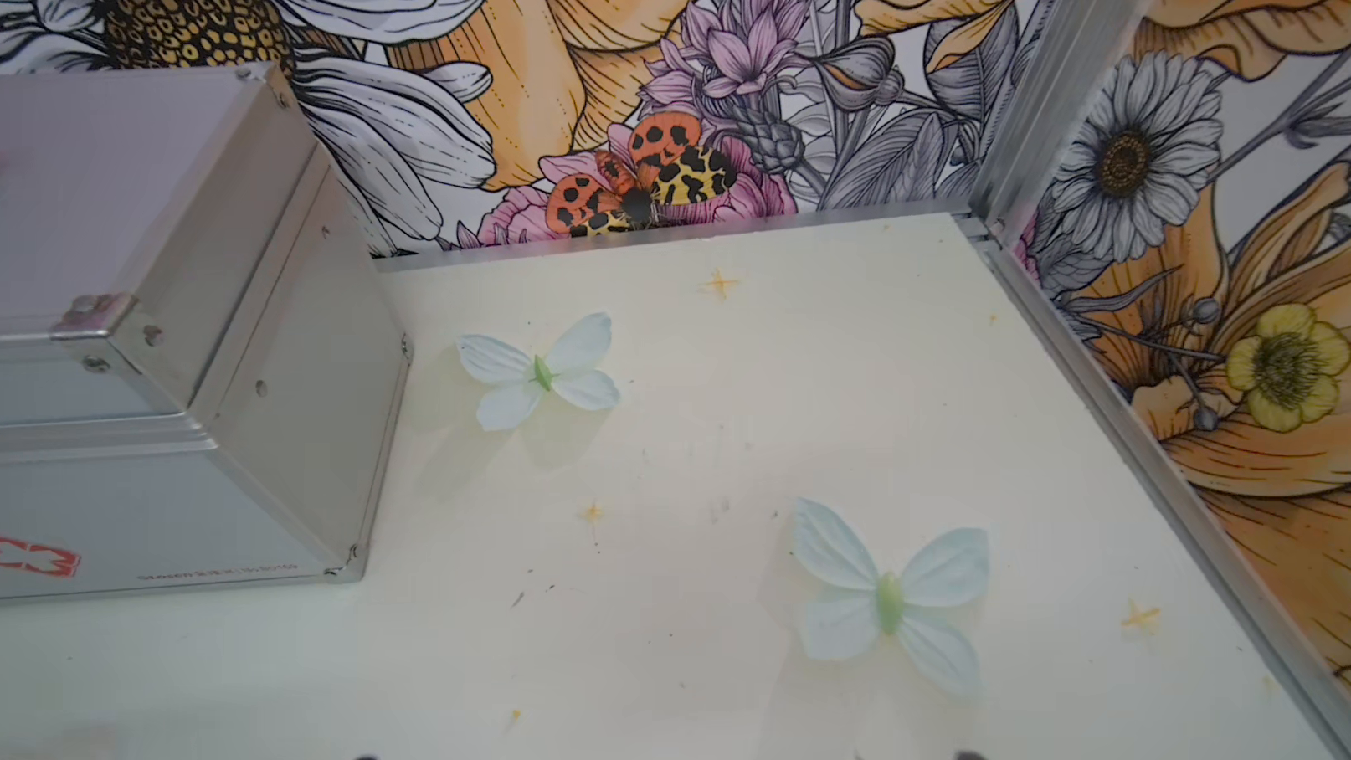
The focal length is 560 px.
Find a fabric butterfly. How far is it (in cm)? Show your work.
Position in the image: (675, 172)
Edge pixels: (546, 213), (708, 146)
Size in pixels = √((708 − 546)² + (213 − 146)²) = 175 px
Real size ≈ 13.6 cm
Depth = focal length × real size / size in pixels = 560 × 13.6 / 175 = 43.5 cm
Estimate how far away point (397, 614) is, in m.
0.281
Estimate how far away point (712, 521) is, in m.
0.309
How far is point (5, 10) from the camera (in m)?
0.302
